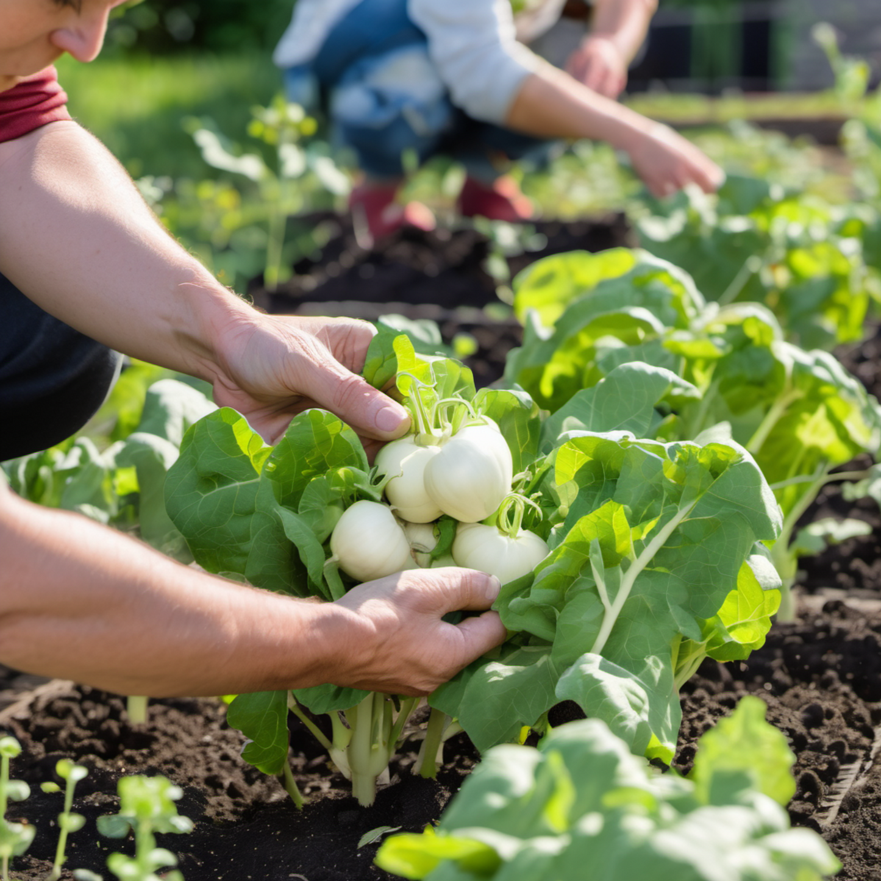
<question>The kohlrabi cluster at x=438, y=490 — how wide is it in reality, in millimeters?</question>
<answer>164mm</answer>
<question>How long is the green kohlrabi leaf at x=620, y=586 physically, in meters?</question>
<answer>0.323m</answer>
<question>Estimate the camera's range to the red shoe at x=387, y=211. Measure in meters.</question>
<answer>2.842m</answer>
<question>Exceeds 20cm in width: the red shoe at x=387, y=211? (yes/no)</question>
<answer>no</answer>
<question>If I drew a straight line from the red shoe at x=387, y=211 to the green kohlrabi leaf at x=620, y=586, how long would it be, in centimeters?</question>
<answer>161.6cm</answer>
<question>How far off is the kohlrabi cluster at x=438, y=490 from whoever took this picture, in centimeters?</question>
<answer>136.0cm</answer>
